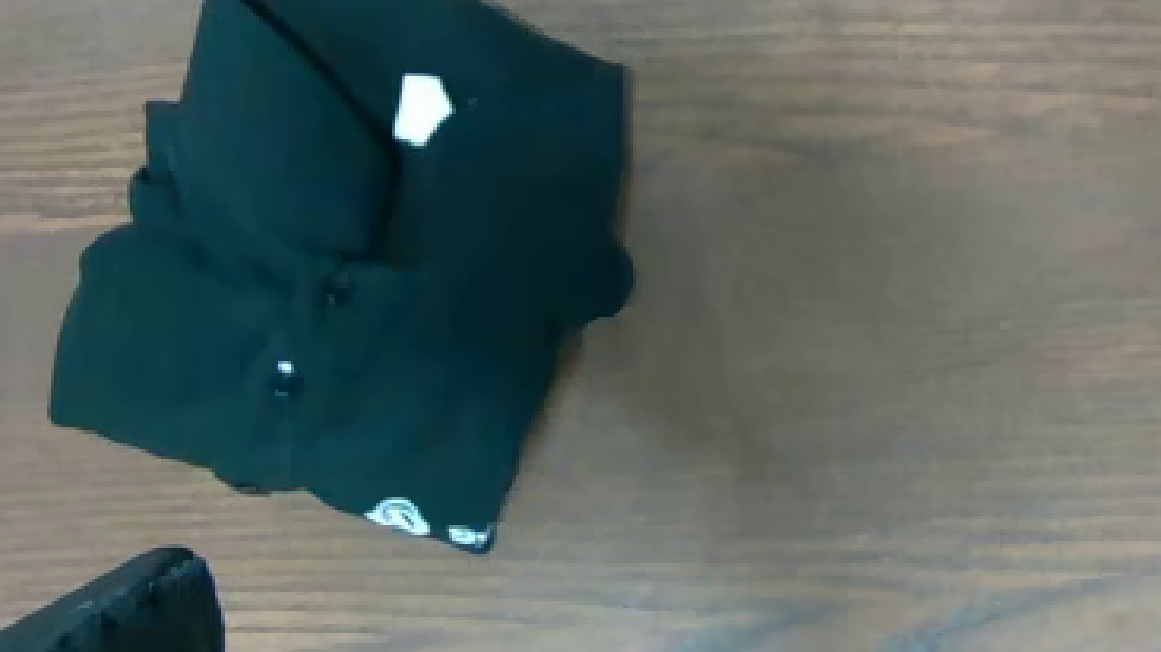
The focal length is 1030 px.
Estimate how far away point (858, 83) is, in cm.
45.4
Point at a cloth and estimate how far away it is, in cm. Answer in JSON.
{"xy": [349, 283], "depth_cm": 37.1}
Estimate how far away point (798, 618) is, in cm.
37.2
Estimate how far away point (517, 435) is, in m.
0.375
